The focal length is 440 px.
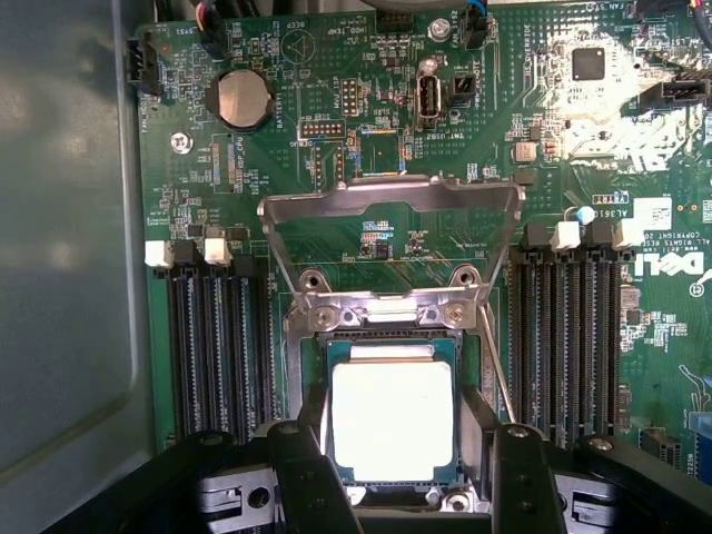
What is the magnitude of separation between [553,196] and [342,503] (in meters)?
0.126

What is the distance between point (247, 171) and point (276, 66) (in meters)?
0.039

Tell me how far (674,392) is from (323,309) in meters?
0.131

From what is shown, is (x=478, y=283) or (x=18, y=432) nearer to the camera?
(x=18, y=432)

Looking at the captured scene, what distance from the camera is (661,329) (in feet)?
0.512

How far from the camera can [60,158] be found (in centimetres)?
12.4

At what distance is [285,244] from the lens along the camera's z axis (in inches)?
6.32

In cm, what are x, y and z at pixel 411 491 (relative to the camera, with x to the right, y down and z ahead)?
(2.0, 7.9, 15.8)

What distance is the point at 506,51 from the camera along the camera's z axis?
6.00 inches

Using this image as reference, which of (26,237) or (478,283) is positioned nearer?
(26,237)

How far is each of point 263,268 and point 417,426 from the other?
0.260ft

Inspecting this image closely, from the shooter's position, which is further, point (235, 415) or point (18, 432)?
point (235, 415)

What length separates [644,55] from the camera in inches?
5.92

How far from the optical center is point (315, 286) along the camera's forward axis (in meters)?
0.159

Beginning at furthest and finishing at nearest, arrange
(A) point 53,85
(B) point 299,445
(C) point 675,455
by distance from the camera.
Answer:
(C) point 675,455 → (A) point 53,85 → (B) point 299,445

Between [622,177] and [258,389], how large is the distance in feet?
0.497

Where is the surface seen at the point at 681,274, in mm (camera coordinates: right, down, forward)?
(116, 1, 154)

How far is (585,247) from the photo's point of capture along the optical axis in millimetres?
142

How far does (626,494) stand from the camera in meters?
0.088

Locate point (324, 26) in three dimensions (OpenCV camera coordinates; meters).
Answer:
(-0.011, -0.088, 0.155)

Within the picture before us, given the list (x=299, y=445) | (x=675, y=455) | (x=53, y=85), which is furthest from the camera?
(x=675, y=455)

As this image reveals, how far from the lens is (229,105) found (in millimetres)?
153

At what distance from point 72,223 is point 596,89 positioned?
0.177 meters
